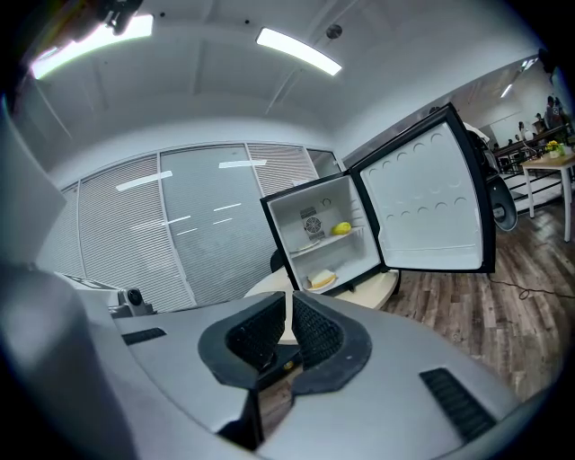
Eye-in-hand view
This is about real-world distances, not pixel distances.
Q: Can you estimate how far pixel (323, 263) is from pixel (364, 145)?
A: 2.802 metres.
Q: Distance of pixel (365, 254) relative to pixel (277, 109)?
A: 2.888 metres.
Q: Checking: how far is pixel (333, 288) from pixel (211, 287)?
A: 1.212 metres.
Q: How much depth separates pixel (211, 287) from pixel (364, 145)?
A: 1.138 metres.
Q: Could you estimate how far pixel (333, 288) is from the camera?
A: 0.513 metres.
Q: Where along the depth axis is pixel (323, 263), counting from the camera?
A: 0.715 metres.
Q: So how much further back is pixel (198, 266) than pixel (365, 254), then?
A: 0.544 metres.
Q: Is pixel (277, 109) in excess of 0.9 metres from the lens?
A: Yes.
